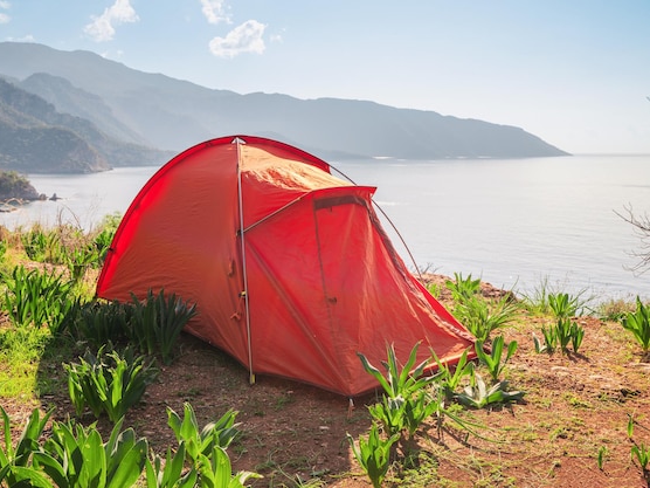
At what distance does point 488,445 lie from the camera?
333 cm

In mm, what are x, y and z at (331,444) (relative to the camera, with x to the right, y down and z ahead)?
(41, 1286, 3384)

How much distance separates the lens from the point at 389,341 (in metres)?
4.39

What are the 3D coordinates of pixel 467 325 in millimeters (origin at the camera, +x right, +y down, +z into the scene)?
(1434, 826, 5343)

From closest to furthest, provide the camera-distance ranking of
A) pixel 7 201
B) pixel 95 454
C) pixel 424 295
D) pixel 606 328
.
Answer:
pixel 95 454 → pixel 424 295 → pixel 606 328 → pixel 7 201

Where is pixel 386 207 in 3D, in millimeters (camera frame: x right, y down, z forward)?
(4212, -2492, 36249)

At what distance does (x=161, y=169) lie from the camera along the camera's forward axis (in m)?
5.95

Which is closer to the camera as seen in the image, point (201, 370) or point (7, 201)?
point (201, 370)

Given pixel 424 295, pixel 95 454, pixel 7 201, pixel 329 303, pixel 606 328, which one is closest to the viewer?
pixel 95 454

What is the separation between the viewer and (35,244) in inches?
342

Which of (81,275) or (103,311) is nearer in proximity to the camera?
(103,311)

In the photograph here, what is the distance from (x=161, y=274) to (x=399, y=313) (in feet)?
8.28

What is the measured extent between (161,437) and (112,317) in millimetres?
1615

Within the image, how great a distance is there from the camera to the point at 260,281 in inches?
177

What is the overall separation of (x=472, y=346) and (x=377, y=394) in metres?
1.20

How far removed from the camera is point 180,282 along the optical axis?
17.3 ft

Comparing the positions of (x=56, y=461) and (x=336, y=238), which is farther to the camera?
(x=336, y=238)

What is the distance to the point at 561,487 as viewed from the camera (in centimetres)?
288

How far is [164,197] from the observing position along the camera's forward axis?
582 cm

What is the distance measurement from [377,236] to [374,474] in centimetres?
245

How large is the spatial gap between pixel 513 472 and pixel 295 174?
3143 millimetres

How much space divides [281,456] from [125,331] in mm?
2164

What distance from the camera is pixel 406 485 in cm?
288
